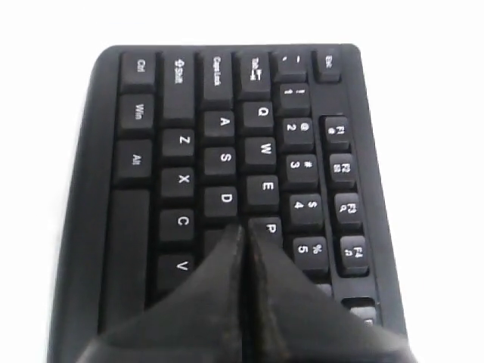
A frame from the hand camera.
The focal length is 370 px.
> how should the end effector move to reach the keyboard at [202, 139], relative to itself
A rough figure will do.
left 0.02 m / up 0.02 m / forward 0.07 m
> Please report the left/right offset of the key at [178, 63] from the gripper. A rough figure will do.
left 0.03 m
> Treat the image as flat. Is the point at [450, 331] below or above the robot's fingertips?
below
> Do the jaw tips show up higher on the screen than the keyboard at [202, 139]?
no
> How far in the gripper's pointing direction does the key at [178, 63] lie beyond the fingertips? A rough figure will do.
~0.09 m
